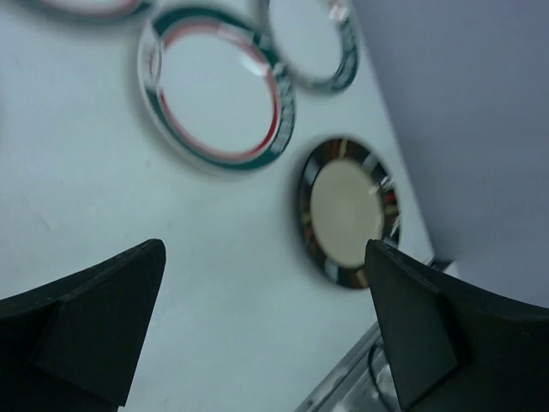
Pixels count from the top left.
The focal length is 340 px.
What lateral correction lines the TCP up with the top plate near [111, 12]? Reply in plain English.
The side-to-side move that centers the gripper on the top plate near [111, 12] is 145 mm left.
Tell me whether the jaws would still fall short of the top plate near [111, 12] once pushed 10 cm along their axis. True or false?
True.
